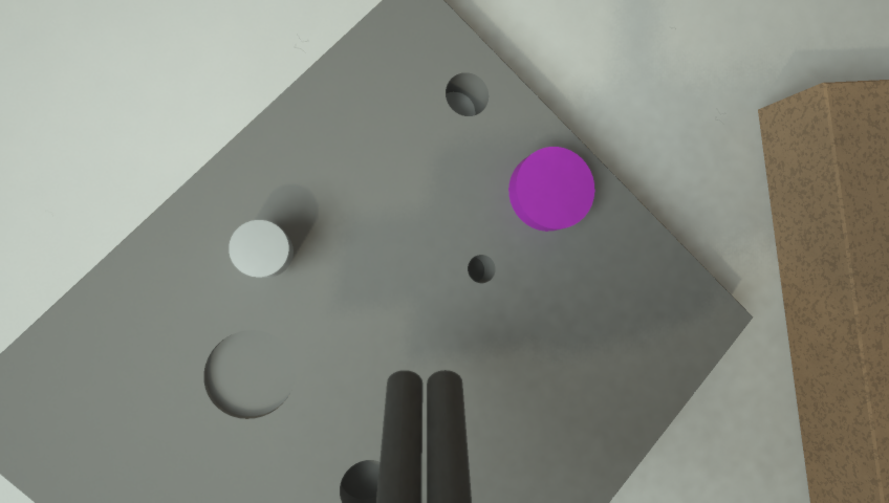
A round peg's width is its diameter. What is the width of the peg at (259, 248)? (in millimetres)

17 millimeters

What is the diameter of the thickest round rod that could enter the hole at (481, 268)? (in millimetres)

10 millimeters

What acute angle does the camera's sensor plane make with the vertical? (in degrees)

79°

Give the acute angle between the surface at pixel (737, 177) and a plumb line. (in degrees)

90°

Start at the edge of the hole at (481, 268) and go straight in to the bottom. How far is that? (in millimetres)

15 millimeters

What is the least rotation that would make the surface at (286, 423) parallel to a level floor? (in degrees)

0°

